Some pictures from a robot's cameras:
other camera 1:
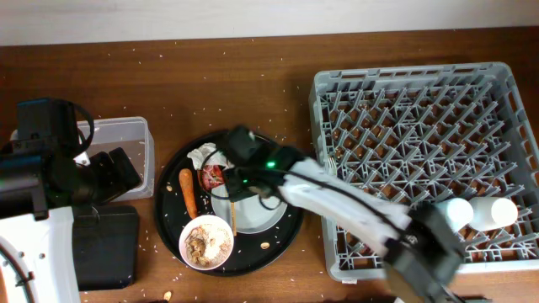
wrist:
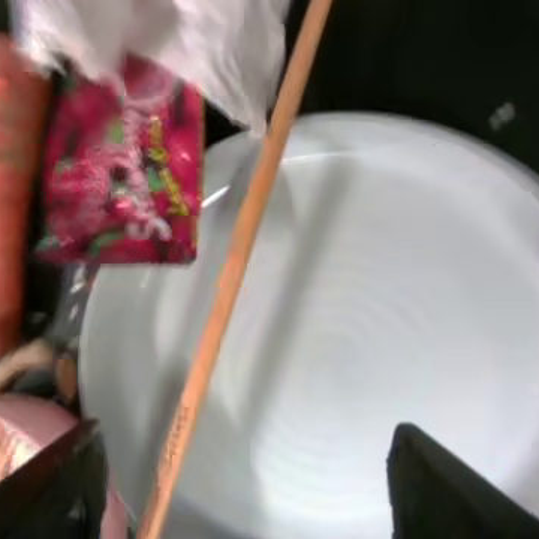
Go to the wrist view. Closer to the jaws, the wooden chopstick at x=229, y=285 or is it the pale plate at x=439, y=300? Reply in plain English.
That's the wooden chopstick.
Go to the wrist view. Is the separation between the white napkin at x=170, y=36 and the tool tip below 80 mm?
No
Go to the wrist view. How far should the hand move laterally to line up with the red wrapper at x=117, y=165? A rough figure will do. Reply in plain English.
It's 44 mm left.
